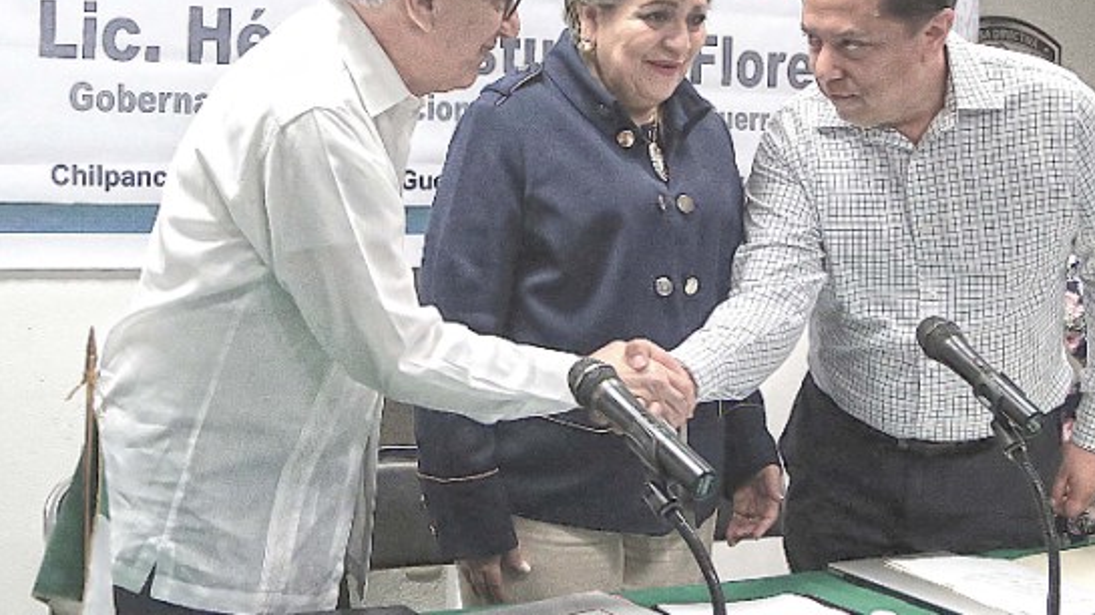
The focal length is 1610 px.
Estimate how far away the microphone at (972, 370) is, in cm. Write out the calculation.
Edge pixels: (922, 321), (1034, 433)
Physical size parallel to the image plane ≈ 16.2 cm
Size in pixels = sqrt((1034 - 922)^2 + (433 - 321)^2) = 158 px
Depth = focal length * physical size / size in pixels = 1610 * 16.2 / 158 = 165.1 cm
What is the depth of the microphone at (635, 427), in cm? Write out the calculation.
Edge pixels: (574, 364), (710, 498)
Physical size parallel to the image plane ≈ 17.1 cm
Size in pixels = sqrt((710 - 574)^2 + (498 - 364)^2) = 191 px
Depth = focal length * physical size / size in pixels = 1610 * 17.1 / 191 = 144.1 cm
